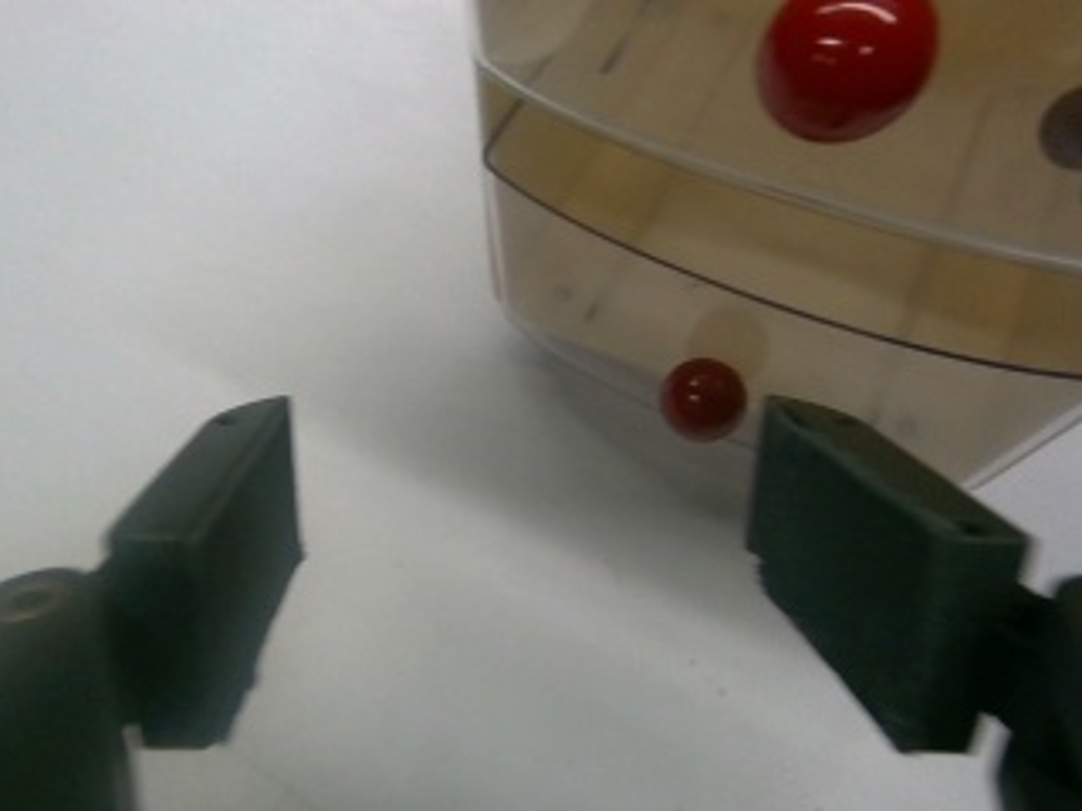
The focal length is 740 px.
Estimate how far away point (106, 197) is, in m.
0.275
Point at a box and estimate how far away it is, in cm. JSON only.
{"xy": [826, 221], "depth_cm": 21.3}
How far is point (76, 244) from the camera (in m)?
0.267
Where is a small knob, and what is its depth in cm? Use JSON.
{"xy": [704, 397], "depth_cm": 15.0}
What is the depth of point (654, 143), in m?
0.232
